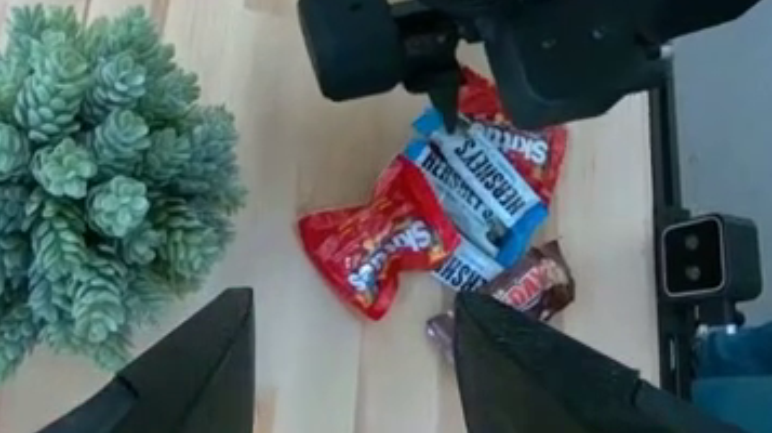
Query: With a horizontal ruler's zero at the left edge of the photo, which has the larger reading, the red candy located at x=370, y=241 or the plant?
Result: the red candy
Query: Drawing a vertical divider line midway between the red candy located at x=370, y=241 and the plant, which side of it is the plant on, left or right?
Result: left
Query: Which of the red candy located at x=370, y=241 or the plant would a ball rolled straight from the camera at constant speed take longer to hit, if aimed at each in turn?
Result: the red candy
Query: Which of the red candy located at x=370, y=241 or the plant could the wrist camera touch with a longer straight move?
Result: the red candy
